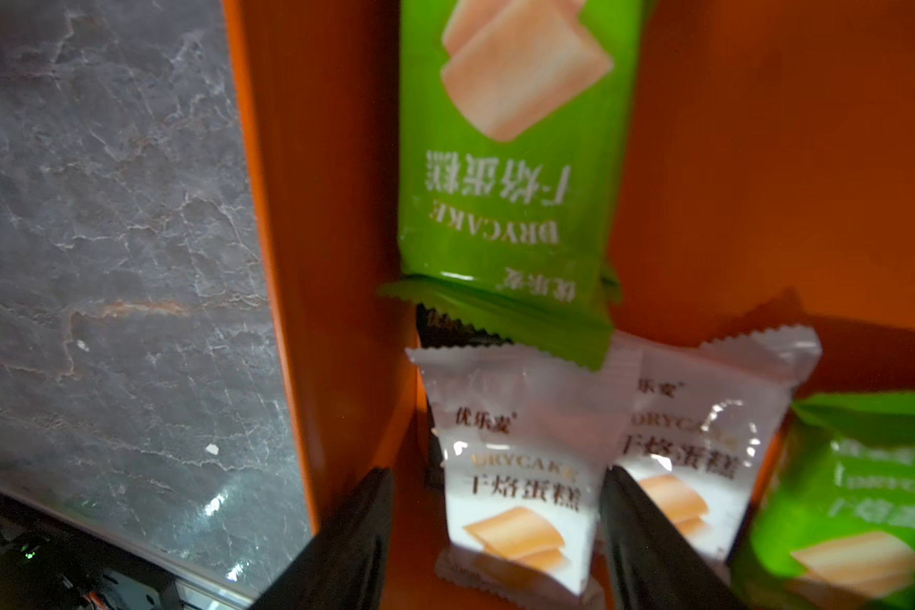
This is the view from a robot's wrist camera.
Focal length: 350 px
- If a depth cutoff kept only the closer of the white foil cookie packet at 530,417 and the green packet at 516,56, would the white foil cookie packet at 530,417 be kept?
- No.
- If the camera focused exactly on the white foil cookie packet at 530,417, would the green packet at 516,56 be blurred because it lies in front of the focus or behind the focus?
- In front of the focus.
